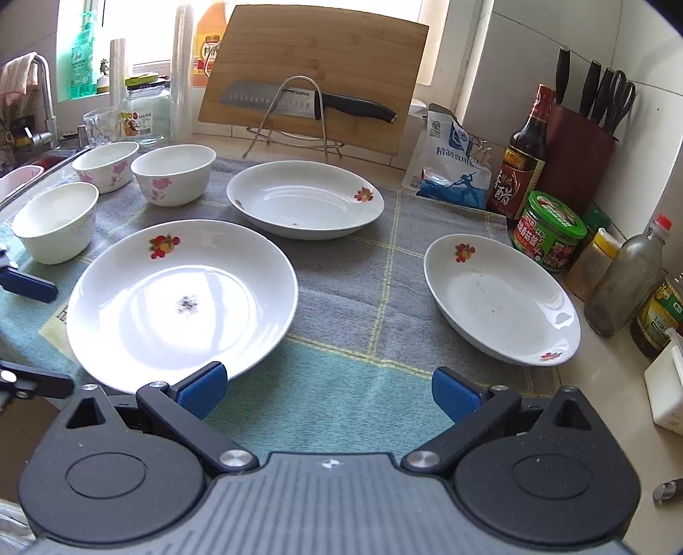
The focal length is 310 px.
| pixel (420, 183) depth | 485mm |
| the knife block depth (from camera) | 336mm |
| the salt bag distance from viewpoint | 437mm |
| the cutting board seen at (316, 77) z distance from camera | 424mm |
